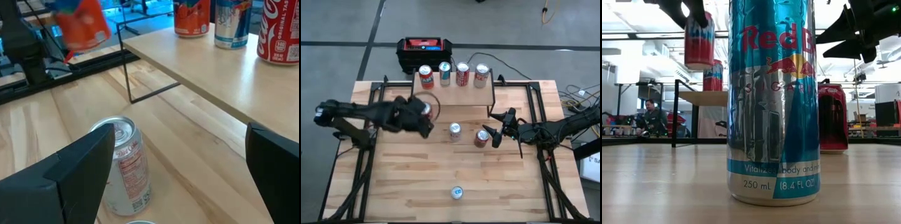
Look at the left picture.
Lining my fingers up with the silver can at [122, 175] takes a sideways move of 5.3 cm to the left.
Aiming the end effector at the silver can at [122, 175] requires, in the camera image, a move down.
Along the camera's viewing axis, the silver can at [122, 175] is 24.9 cm out.
